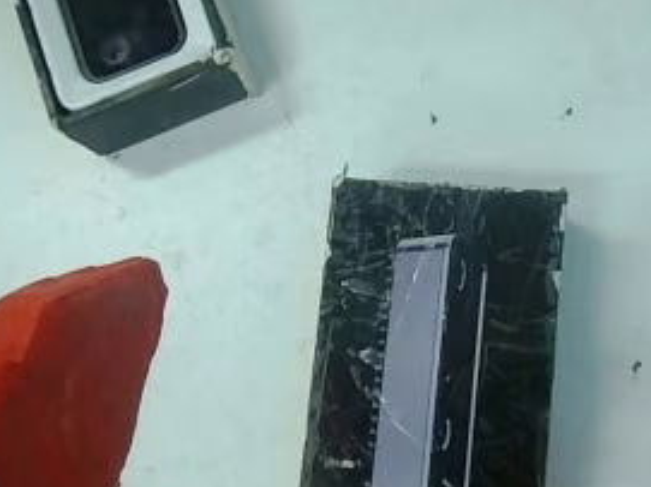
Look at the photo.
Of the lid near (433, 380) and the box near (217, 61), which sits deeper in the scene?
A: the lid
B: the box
B: the box
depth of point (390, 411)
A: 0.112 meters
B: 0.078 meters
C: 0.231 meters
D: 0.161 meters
D: 0.161 meters
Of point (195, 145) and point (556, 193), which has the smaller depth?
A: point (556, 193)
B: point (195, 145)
A: point (556, 193)
